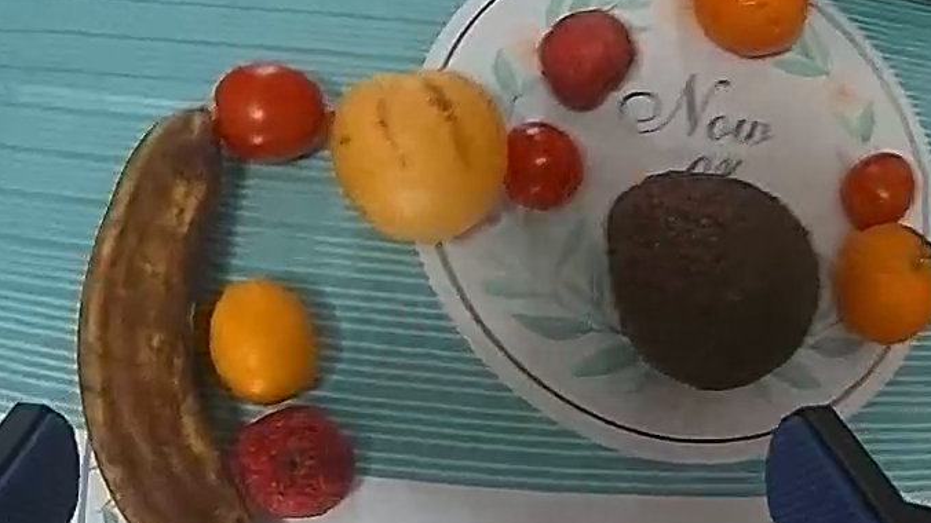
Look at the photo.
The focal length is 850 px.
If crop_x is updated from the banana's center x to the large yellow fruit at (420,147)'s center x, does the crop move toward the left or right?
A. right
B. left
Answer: A
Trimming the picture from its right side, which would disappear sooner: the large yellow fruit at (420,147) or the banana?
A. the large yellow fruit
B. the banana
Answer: A
